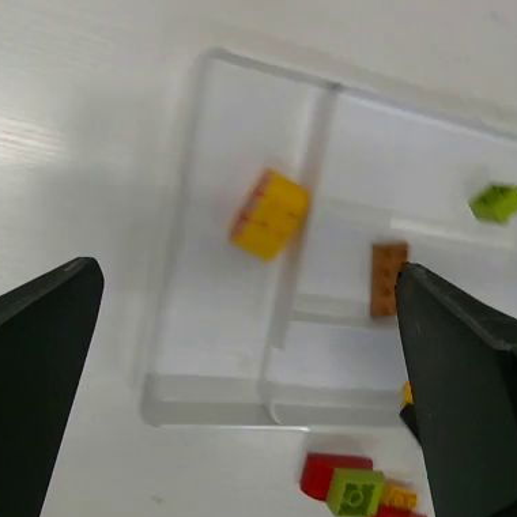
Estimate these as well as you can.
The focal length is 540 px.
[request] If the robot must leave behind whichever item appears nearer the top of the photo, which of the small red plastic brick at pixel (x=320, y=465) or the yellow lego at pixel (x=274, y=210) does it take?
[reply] the small red plastic brick
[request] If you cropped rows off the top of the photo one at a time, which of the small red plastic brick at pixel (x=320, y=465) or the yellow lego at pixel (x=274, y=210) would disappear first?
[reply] the yellow lego
